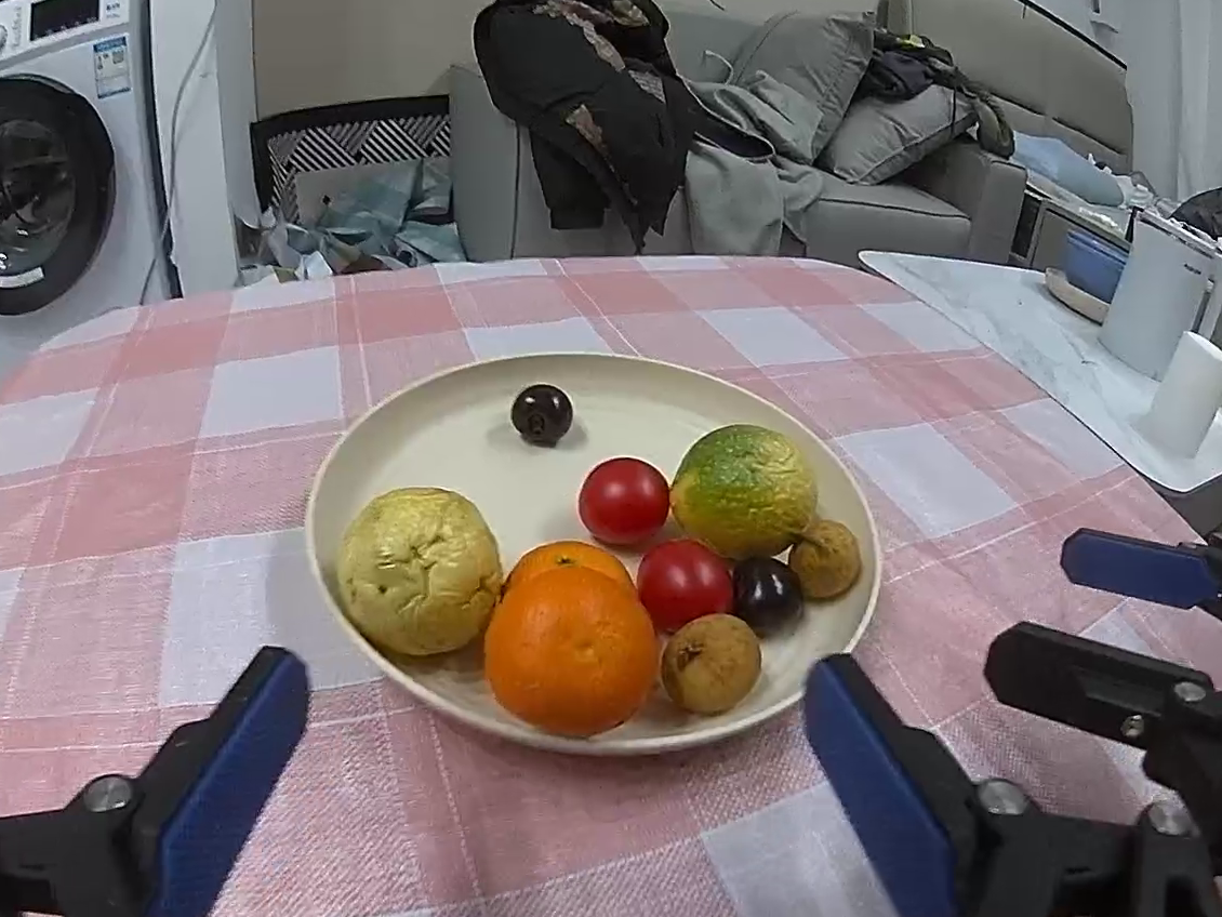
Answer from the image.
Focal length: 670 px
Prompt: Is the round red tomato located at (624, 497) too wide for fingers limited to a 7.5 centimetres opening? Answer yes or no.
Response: no

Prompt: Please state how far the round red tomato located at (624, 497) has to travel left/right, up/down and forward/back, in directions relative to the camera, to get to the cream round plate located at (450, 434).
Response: left: 7.8 centimetres / up: 2.8 centimetres / forward: 6.1 centimetres

